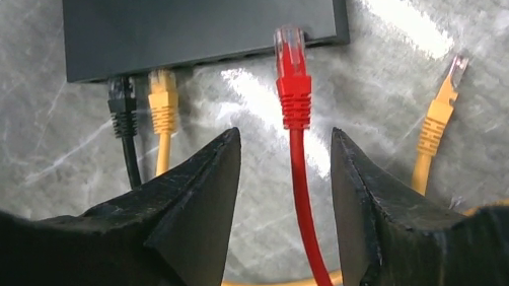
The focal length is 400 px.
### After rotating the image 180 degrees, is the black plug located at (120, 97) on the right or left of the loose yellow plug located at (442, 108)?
Right.

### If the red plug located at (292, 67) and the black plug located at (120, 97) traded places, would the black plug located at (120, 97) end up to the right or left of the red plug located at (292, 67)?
Right.

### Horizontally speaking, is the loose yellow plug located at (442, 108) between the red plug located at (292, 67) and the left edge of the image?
No.

